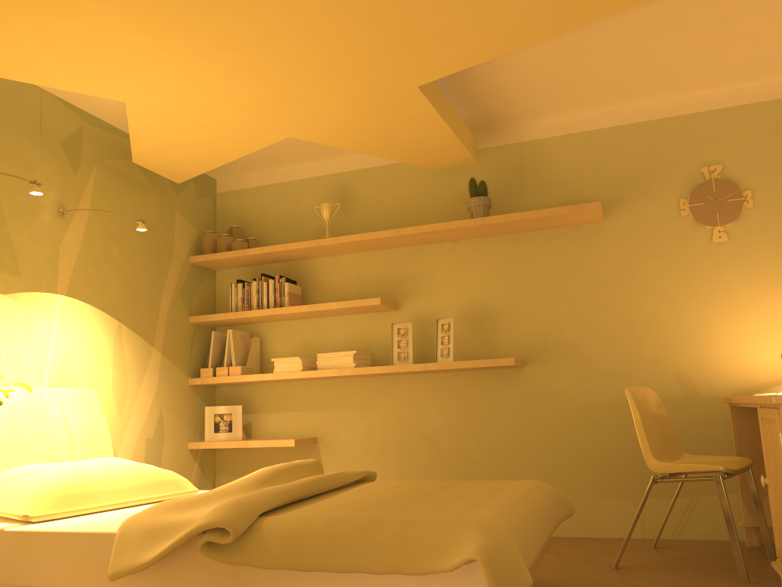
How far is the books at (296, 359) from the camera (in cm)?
425.7
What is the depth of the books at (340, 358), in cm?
414.2
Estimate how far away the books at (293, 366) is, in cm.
425.5
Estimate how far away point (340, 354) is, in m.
4.147
